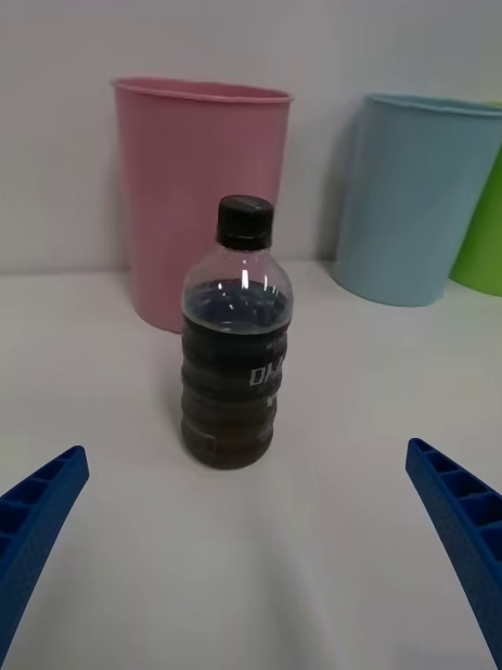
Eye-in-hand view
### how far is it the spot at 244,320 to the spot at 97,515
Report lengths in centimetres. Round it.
Straight line: 15 centimetres.

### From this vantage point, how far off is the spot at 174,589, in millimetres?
The depth is 226 millimetres.

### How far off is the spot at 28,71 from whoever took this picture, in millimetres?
425 millimetres, roughly.

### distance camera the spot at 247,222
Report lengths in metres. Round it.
Its depth is about 0.22 metres.

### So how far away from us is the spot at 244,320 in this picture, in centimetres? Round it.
Close to 24 centimetres.

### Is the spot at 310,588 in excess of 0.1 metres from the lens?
yes

